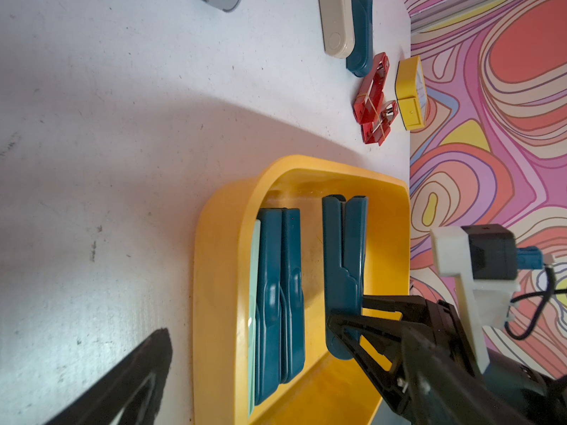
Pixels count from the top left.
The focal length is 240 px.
### the depth at the point at [108, 251] (inches)? No need to be exact.
5 inches

### how far away is the point at [528, 98] from the camera in this shot
(Unit: inches) No need to be exact.
22 inches

### Could you estimate how far the point at [437, 157] is from the camera (inches)? No need to be exact.
27 inches

### What distance separates the point at [450, 353] from the camera (inches)? No need to be exact.
7 inches

### Depth-wise, the point at [478, 269] or the point at [220, 274]: which comes first?
the point at [220, 274]

### is the camera less than 1.7 inches away from the point at [460, 389]
Write 1 for yes and 0 for no.
0

